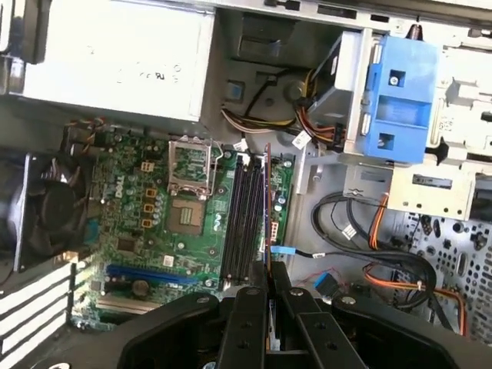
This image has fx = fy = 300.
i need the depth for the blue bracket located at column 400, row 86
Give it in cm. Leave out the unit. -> 20.5
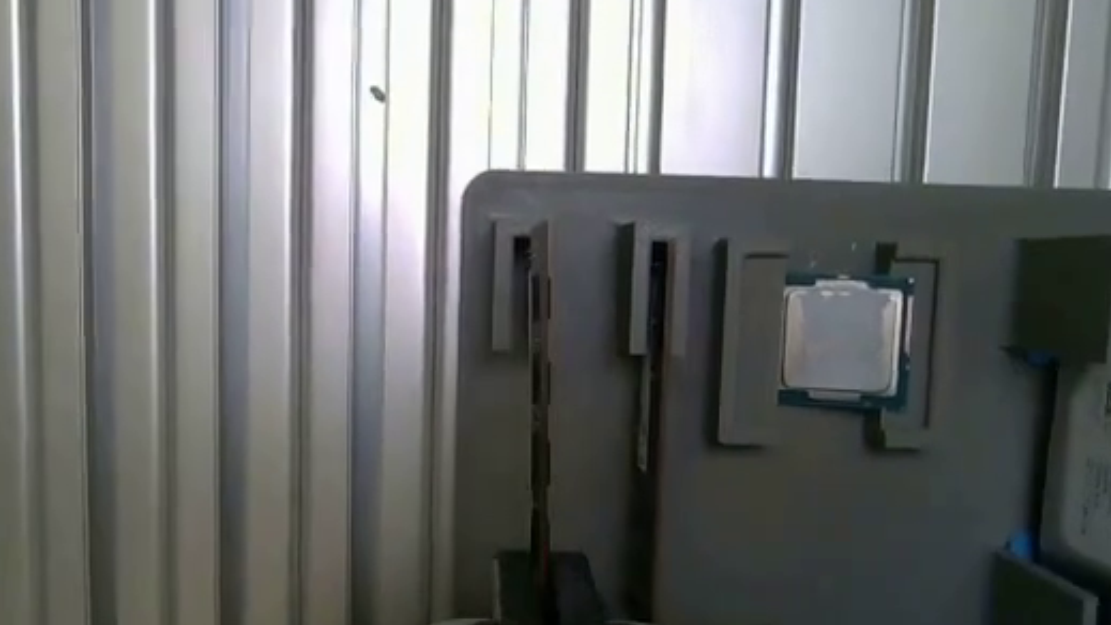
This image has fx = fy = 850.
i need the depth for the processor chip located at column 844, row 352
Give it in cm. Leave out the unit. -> 23.6
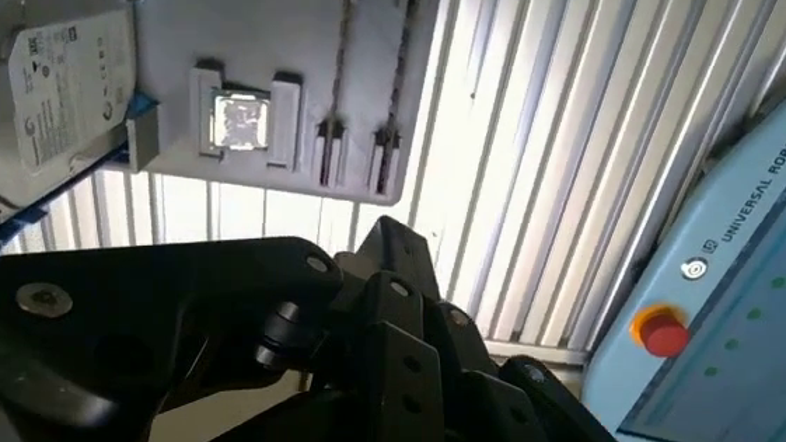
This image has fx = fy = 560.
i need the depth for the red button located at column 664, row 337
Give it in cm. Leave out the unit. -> 37.1
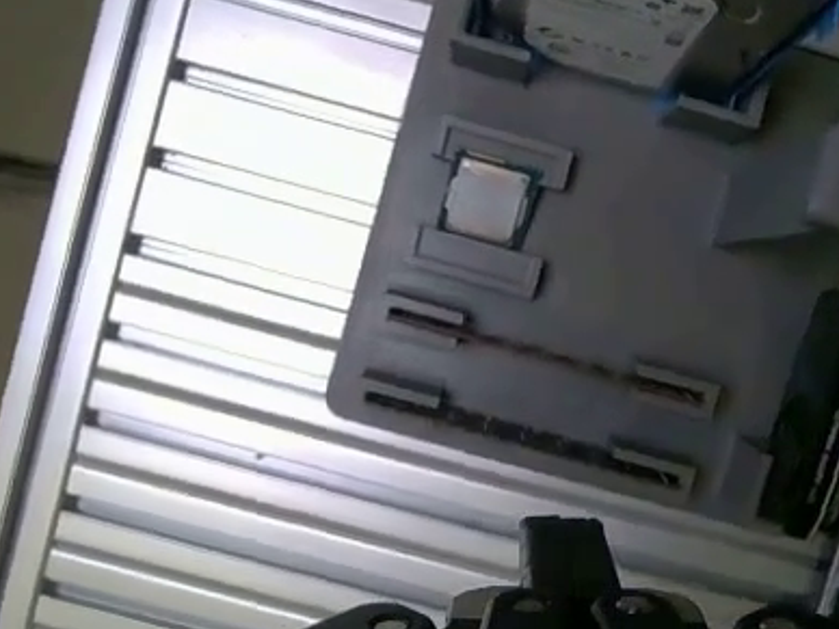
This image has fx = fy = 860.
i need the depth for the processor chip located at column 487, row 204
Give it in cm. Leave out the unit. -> 35.9
